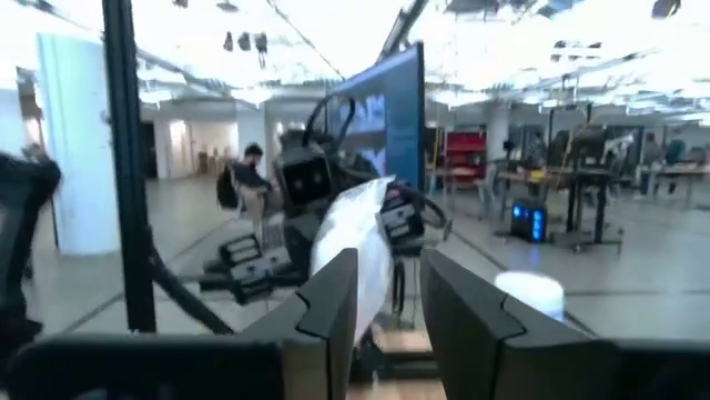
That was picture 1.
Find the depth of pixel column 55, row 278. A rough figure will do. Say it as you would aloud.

Three hundred fifteen centimetres.

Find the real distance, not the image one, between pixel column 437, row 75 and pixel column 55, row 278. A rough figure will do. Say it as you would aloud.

Four hundred seventy-nine centimetres.

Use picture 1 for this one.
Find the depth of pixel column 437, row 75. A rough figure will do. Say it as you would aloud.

Four hundred eighty-eight centimetres.

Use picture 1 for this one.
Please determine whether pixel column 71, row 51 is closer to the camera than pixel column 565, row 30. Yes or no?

Yes.

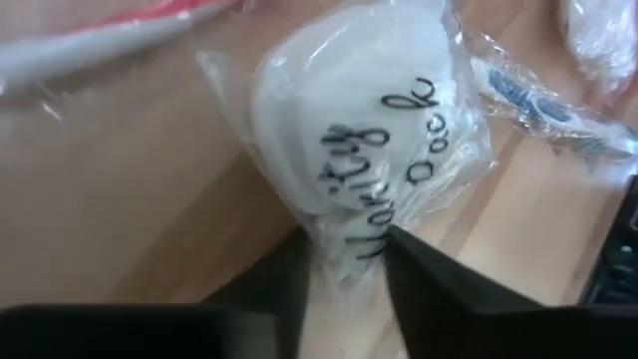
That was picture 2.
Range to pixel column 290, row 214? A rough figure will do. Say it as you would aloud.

Eleven centimetres.

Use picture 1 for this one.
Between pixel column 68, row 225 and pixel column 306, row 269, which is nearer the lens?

Pixel column 306, row 269.

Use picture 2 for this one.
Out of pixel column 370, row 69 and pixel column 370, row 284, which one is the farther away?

Pixel column 370, row 284.

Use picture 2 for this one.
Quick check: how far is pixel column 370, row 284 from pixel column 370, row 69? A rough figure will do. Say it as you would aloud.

Eight centimetres.

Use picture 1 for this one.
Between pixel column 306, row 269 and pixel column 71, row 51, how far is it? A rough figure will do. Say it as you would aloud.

Four hundred thirty-three centimetres.

